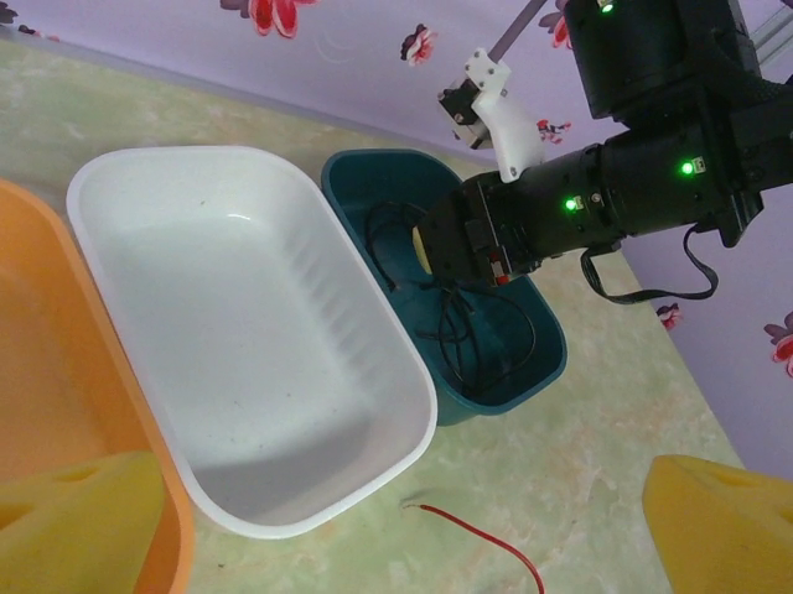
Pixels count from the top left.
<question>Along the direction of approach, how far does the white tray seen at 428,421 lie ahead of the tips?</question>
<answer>roughly 6.2 inches</answer>
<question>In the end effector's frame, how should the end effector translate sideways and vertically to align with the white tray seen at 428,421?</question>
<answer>0.6 inches to the right; 5.6 inches down</answer>
